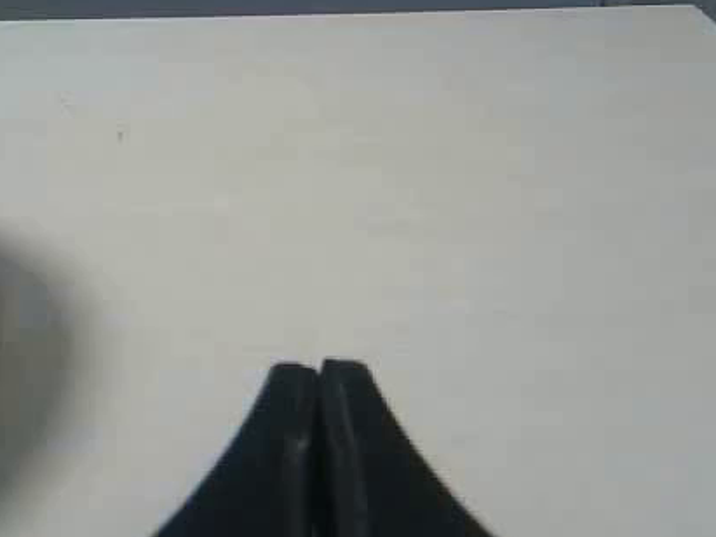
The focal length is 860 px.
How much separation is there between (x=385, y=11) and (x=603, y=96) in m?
0.370

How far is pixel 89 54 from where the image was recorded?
1.896 feet

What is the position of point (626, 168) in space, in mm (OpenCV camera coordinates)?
(151, -57, 489)

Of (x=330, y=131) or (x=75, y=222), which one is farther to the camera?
(x=330, y=131)

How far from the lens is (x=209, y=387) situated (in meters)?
0.350

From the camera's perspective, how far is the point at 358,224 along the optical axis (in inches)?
17.32

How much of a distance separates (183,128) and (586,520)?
31.7 cm

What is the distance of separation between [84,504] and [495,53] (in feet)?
1.381

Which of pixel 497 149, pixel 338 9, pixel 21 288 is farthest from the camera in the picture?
pixel 338 9

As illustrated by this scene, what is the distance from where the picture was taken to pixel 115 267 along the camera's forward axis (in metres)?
0.405

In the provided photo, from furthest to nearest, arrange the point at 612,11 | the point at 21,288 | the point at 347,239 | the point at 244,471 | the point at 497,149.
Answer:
the point at 612,11 → the point at 497,149 → the point at 347,239 → the point at 21,288 → the point at 244,471

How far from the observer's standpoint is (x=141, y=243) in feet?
1.378

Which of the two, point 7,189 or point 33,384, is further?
point 7,189

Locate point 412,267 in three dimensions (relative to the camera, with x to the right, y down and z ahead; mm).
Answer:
(26, -1, 415)

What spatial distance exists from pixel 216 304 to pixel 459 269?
116mm

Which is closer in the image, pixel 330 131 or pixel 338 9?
pixel 330 131

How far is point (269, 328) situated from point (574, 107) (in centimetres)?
27.2

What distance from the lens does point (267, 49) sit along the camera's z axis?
593 millimetres

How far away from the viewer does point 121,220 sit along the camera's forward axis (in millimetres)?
434

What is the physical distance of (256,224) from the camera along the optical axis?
1.432 feet

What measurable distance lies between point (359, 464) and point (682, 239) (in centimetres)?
38.6

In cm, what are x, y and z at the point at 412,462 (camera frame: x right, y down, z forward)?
(0.6, 2.0, 9.2)

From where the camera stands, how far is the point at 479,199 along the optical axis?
46.0 cm
